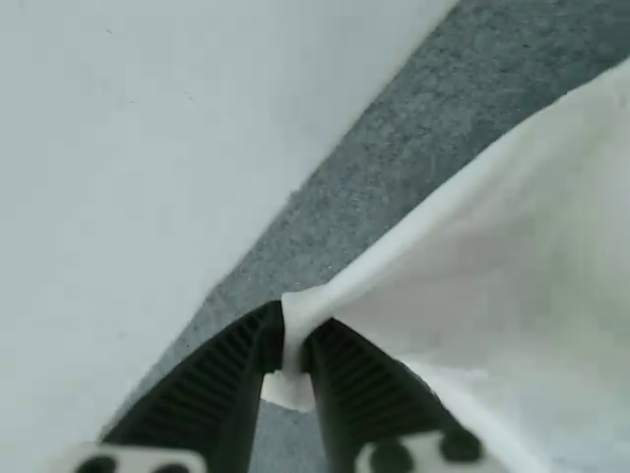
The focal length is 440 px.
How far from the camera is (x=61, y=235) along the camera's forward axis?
310mm

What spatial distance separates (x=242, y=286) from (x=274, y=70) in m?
0.169

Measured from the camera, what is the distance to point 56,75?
0.245 metres

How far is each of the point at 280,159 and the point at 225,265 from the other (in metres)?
0.108

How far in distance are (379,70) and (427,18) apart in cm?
4.8

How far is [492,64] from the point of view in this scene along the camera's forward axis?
11.19 inches

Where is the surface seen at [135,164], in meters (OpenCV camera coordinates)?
(-0.120, -0.050, 0.300)

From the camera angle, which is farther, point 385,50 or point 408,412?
point 385,50

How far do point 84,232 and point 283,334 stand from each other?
249 millimetres

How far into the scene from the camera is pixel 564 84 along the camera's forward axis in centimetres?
25.3

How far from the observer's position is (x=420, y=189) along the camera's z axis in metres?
0.289

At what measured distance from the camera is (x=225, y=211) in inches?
14.15

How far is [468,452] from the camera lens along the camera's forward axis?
0.240 ft

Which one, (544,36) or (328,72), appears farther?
(328,72)

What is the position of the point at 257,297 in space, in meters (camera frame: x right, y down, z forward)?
(-0.044, 0.047, 0.353)

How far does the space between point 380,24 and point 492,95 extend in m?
0.096

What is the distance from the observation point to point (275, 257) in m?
0.353

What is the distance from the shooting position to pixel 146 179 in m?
0.311

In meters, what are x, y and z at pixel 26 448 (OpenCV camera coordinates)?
(-0.288, 0.212, 0.444)

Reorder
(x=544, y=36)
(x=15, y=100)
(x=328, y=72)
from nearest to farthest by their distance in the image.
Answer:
(x=15, y=100), (x=544, y=36), (x=328, y=72)

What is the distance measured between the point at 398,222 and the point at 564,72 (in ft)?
0.417

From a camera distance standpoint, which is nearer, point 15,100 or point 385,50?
point 15,100

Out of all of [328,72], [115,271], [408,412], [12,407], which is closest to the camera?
[408,412]
